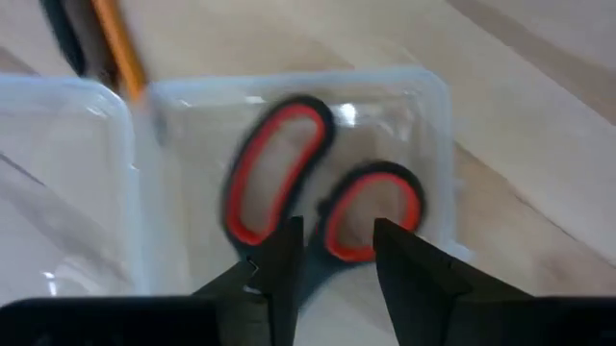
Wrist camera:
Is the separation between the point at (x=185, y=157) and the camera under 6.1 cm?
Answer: No
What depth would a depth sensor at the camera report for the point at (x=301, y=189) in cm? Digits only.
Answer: 14.5
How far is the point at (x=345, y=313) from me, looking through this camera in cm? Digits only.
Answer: 14.7
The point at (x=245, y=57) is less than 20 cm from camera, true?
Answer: Yes
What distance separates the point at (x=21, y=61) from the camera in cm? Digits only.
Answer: 15.1
